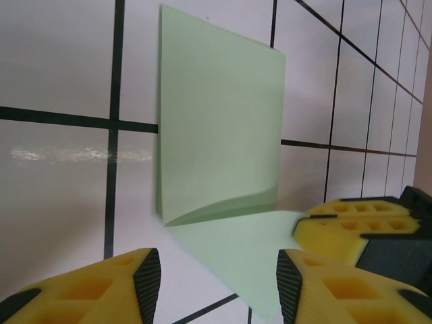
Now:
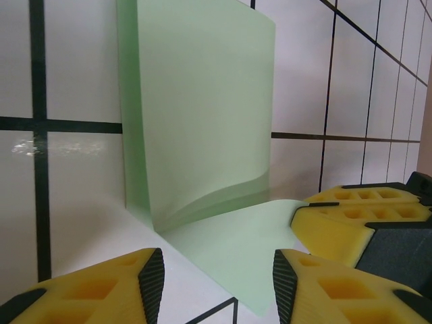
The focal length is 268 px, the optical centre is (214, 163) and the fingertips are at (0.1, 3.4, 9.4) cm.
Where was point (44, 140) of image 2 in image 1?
[115, 138]
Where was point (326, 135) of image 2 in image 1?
[331, 145]
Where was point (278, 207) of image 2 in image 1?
[282, 217]
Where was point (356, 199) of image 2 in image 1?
[352, 211]
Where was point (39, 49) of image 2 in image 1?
[117, 74]
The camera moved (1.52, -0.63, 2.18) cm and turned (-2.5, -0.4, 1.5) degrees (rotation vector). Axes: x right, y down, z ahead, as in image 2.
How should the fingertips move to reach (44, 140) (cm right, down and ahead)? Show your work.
Same point in image 1: (115, 138)
Lens distortion: small
With the camera's turn undone = (115, 138) rotated by (2.5, 0.4, -1.5) degrees = (116, 129)
Shift in x = 116 - 44 = 72 px
Pixels from centre = 116 - 214 = -98 px
Depth = (focal length * move right - pixels from centre * move ahead) / shift = (268 * 1.52 - (-98) * 2.18) / 72 = (407.36 - (-213.64)) / 72 = 621 / 72 = 8.6 cm
Right of the camera = (x - centre x) * depth / focal length = (44 - 214) * 8.6 / 268 = -5.5 cm
Down from the camera = (y - centre y) * depth / focal length = (140 - 163) * 8.6 / 268 = -0.7 cm
Offset = (right, down, depth) - fingertips = (-5.5, -0.7, 8.6) - (0.1, 3.4, 9.4) = (-5.6, -4.1, -0.8) cm
Between the fingers? no
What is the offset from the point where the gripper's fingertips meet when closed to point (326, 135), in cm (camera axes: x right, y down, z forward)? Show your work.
Same point in image 1: (331, 145)
Lens distortion: small
With the camera's turn undone = (331, 145) rotated by (2.5, 0.4, -1.5) degrees = (333, 130)
Shift in x = 333 - 326 = 7 px, too small to triangulate
Depth by eye ≈ 22.1 cm
Right of the camera = (x - centre x) * depth / focal length = (326 - 214) * 22.1 / 268 = 9.2 cm
Down from the camera = (y - centre y) * depth / focal length = (135 - 163) * 22.1 / 268 = -2.3 cm
Offset = (right, down, depth) - fingertips = (9.2, -2.3, 22.1) - (0.1, 3.4, 9.4) = (9.1, -5.7, 12.7) cm
Between the fingers? no
